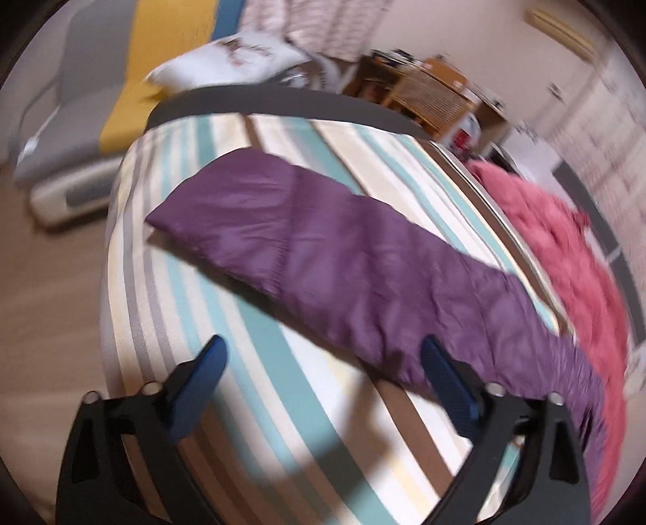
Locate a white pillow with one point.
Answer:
[234, 61]

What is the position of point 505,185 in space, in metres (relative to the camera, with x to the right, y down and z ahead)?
(0.420, -0.196, 0.434)

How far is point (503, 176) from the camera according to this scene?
440 millimetres

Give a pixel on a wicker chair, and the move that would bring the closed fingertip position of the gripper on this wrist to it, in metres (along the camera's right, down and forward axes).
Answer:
(428, 97), offset (0.534, -0.911, 0.813)

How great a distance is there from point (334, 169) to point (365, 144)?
68 mm

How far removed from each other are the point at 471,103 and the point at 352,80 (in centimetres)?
93.2

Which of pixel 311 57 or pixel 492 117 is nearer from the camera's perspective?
pixel 311 57

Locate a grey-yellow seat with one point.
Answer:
(81, 101)

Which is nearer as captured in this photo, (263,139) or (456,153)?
(263,139)

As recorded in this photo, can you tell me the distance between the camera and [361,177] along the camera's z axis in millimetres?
170

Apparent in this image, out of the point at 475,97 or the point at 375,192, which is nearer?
the point at 375,192

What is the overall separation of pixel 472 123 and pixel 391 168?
208.8 cm

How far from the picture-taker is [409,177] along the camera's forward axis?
0.651ft

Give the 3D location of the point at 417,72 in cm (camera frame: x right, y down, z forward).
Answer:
(48.6, -102.0, 90.4)

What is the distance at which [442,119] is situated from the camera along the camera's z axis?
925 mm

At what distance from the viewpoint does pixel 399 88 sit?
0.98m

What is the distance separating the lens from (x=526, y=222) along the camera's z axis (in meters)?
0.40

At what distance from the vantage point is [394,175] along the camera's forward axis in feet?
0.62

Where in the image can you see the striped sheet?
(194, 283)

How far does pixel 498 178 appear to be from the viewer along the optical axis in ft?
1.45

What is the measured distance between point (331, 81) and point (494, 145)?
182.6 cm
